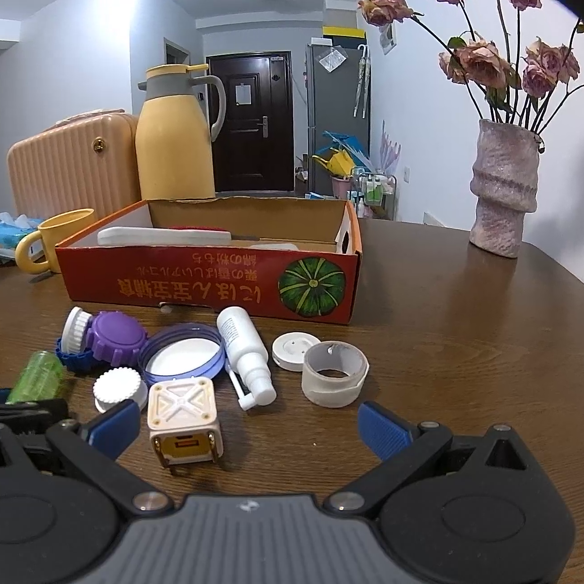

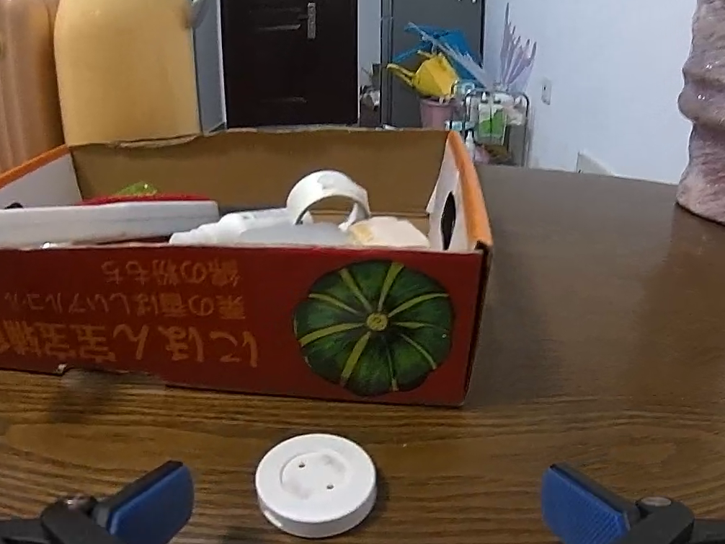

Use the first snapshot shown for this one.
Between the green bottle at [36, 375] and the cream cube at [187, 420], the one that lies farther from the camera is the green bottle.
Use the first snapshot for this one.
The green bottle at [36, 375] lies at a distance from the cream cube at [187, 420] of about 127mm.
